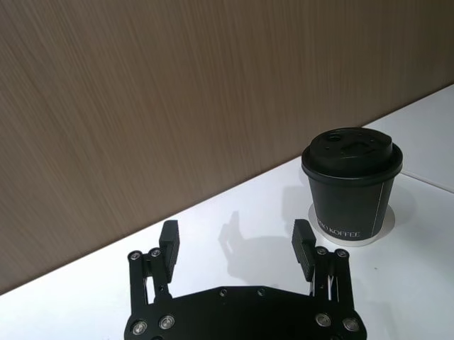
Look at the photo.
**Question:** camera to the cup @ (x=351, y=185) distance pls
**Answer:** I'd say 22.2 centimeters.

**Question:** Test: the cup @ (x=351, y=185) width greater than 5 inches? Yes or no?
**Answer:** No.

